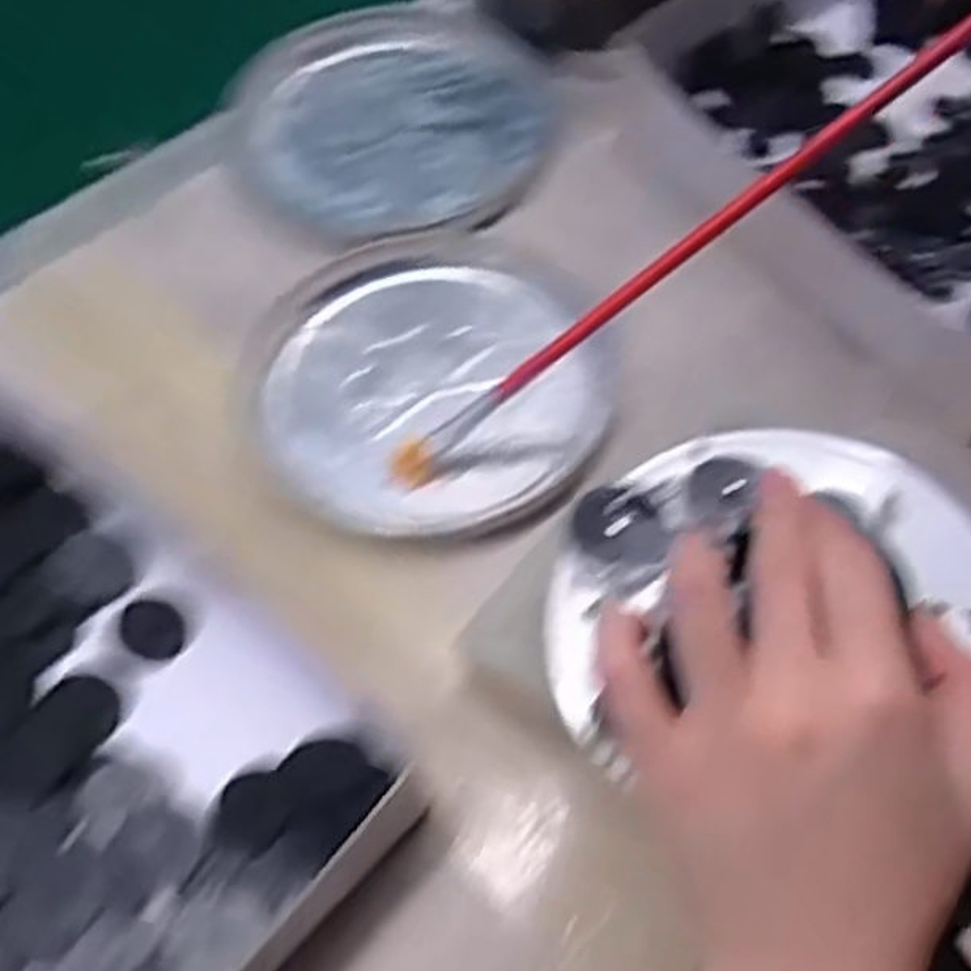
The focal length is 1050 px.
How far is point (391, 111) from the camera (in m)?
0.427
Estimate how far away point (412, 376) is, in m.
0.359
